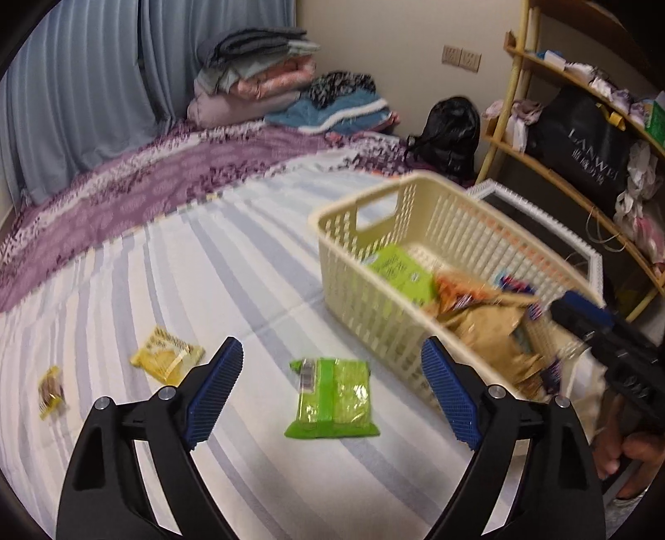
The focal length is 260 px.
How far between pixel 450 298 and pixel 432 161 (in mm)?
798

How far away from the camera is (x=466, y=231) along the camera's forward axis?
27.8 cm

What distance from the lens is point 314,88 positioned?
1.02 meters

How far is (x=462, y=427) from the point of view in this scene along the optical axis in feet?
0.21

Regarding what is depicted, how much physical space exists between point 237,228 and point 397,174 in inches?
22.40

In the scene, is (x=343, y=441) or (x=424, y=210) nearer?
(x=343, y=441)

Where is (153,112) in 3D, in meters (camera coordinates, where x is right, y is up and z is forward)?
(-0.896, 0.811, 0.874)

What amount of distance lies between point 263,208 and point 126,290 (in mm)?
271

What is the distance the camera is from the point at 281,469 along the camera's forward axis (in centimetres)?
15.6

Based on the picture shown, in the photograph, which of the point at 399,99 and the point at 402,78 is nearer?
the point at 402,78

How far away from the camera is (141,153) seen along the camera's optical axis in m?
0.86

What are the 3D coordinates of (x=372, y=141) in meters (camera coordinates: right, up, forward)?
(0.179, 0.547, 0.966)

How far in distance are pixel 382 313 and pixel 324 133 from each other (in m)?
1.01

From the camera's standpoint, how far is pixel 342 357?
23.2cm

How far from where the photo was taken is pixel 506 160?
760 millimetres

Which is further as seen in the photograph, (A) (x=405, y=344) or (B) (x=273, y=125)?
(B) (x=273, y=125)

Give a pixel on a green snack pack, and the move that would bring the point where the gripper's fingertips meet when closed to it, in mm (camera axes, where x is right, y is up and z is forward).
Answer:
[332,399], offset (3, -63, 49)

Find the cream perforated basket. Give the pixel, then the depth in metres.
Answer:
[374, 303], 0.185 metres

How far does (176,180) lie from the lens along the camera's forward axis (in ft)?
2.19
